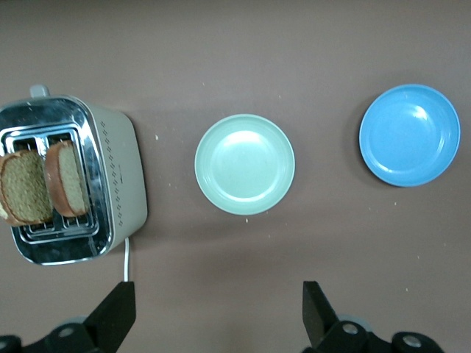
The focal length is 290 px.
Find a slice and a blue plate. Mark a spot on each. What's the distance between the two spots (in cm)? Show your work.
Slice: at (25, 202), depth ≈ 39.8 cm
Blue plate: at (409, 130), depth ≈ 56.4 cm
Offset across the image ≈ 65.5 cm
Depth offset = 56.4 − 39.8 = 16.6 cm
Straight-line distance = √(offset across the image² + depth offset²) = √(65.5² + 16.6²) = 67.6 cm
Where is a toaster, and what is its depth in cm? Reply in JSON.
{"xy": [38, 121], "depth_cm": 40.3}
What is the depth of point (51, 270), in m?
0.61
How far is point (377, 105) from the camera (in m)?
0.56
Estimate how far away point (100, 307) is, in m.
0.12
